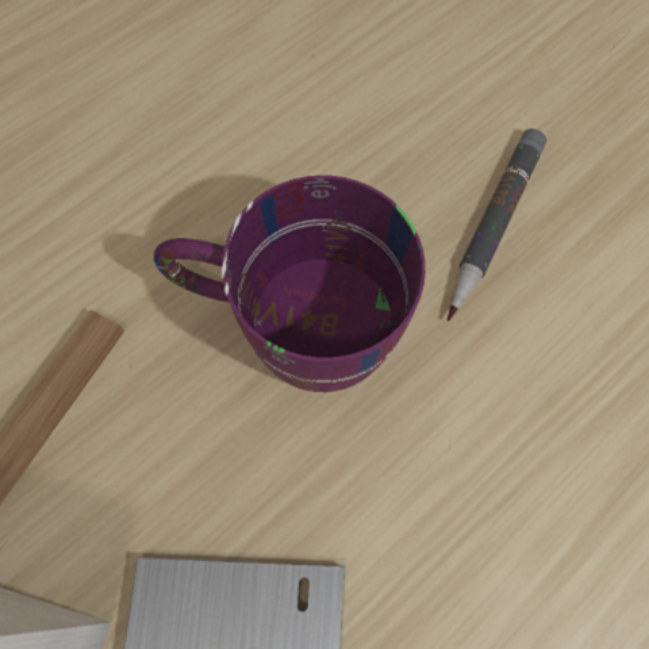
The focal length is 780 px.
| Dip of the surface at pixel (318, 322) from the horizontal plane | 0° |
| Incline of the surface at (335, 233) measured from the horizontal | 84° |
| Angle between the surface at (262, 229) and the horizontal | 86° |
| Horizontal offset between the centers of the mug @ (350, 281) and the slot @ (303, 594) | 14 cm |
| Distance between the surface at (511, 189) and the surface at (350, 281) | 11 cm |
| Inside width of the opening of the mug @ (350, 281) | 9 cm |
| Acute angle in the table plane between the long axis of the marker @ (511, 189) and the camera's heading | 25° |
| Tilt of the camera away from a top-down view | 19° |
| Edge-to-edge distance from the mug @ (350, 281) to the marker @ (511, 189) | 3 cm |
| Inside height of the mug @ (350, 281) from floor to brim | 8 cm |
